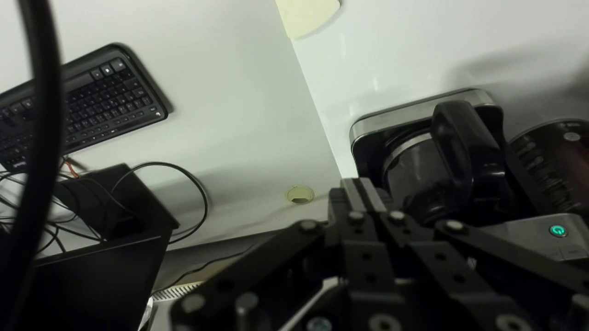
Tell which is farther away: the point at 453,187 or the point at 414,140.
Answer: the point at 414,140
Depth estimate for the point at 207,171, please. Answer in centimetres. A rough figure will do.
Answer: roughly 81 cm
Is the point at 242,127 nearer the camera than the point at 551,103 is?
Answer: nope
